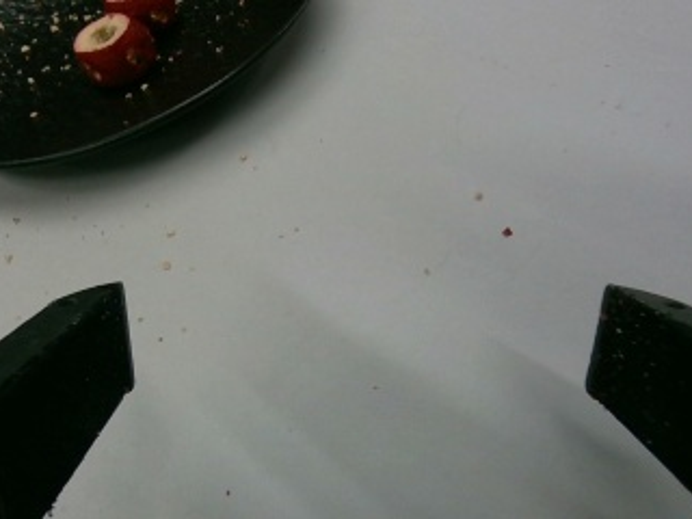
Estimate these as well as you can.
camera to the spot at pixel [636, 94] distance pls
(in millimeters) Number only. 161
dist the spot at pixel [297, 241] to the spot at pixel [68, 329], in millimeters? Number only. 87
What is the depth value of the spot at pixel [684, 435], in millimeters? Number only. 73
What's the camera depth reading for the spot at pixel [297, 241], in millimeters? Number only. 150
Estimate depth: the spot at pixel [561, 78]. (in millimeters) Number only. 170
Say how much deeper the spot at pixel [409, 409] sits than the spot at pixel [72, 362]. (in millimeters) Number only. 48
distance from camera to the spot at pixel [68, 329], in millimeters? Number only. 69
